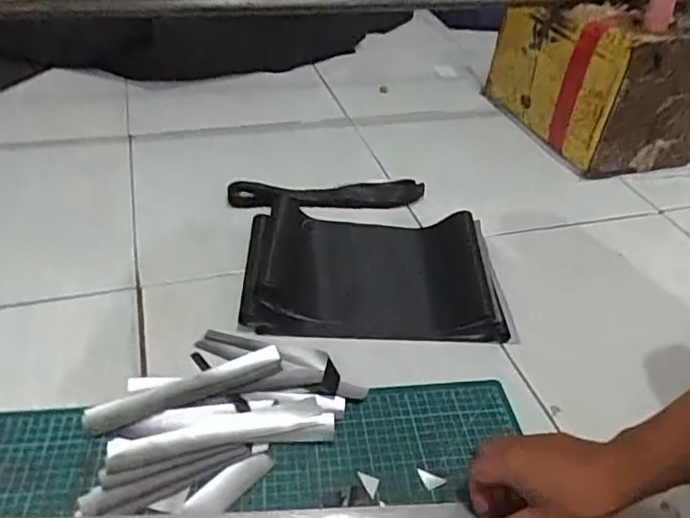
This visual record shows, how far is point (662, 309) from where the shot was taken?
0.763 m

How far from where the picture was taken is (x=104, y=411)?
57.3 cm

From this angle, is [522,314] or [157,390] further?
[522,314]

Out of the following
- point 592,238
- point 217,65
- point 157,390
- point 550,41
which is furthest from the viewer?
point 217,65

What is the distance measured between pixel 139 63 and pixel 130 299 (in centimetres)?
69.4

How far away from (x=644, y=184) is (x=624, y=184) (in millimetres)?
38

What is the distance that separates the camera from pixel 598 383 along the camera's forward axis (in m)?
0.694

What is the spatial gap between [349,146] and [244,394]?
63.2cm

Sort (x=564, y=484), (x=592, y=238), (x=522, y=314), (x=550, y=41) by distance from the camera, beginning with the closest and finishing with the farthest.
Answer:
(x=564, y=484), (x=522, y=314), (x=592, y=238), (x=550, y=41)

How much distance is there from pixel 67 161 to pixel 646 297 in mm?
931

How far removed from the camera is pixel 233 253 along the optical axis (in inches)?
32.81

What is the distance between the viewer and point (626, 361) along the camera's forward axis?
70.8cm

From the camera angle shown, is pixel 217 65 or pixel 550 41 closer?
pixel 550 41

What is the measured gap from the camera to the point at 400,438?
1.888 feet

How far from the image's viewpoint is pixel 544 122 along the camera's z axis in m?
1.025

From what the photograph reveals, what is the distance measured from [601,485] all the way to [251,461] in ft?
0.978

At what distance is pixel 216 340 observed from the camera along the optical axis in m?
0.670

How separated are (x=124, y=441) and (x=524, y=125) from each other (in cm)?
90.8

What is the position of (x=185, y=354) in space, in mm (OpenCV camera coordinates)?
(-179, 108, 656)

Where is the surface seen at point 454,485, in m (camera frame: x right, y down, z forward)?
(0.100, 0.207, 0.535)

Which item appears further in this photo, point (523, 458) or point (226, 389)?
point (226, 389)

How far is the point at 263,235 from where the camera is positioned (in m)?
0.841

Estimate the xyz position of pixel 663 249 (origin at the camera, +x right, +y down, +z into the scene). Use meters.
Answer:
(0.461, -0.014, 0.845)
